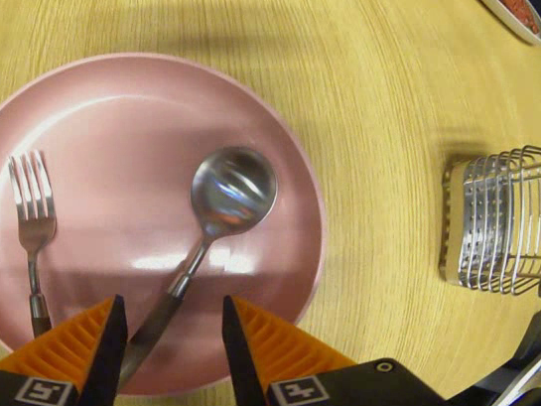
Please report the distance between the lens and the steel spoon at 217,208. about 6.4 in
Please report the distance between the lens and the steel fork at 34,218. about 6.0 in
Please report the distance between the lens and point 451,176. about 8.8 in
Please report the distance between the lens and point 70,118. about 6.2 in
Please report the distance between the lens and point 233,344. about 4.6 in
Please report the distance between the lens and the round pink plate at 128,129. about 6.6 in
